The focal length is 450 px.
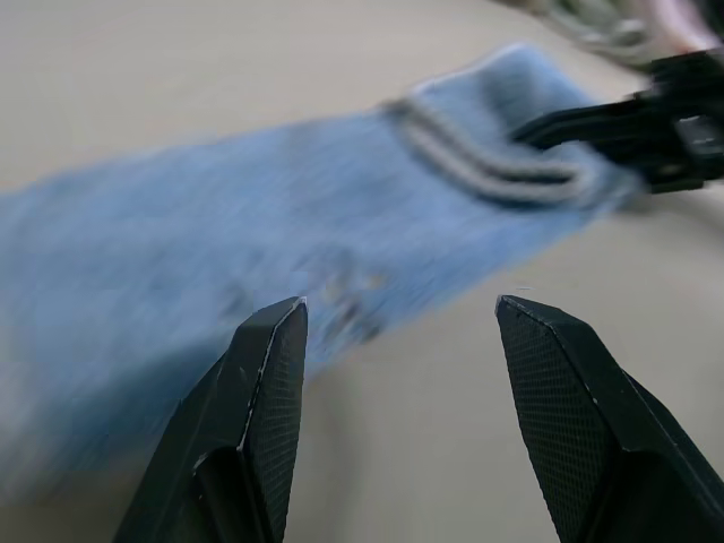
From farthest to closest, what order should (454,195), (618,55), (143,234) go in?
(618,55)
(454,195)
(143,234)

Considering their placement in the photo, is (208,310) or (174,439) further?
(208,310)

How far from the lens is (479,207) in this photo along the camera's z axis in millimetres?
204

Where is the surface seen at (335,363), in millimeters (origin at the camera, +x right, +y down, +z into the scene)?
(-8, 26, 127)

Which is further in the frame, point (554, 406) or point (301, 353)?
point (301, 353)

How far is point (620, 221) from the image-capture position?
0.226m

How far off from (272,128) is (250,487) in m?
0.176

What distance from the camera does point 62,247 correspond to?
13.0cm

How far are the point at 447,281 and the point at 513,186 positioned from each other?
0.269 ft

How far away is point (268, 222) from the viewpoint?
0.161 meters

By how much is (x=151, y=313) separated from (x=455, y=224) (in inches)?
4.84

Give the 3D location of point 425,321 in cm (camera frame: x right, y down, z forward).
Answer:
(2.1, 1.6, 14.6)

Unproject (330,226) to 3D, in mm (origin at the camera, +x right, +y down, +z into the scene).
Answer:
(-12, -18, 169)

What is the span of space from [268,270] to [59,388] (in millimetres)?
64

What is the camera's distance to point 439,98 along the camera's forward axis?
0.826ft

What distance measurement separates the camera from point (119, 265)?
0.130 m

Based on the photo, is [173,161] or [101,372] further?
[173,161]

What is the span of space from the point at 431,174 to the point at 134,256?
13.6 centimetres

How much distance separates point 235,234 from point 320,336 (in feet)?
0.159

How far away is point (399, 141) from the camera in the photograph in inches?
8.91

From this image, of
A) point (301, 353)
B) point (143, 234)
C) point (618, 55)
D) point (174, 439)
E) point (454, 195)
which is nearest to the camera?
point (174, 439)

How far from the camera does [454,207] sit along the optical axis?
19.9 cm

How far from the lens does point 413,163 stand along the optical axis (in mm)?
217
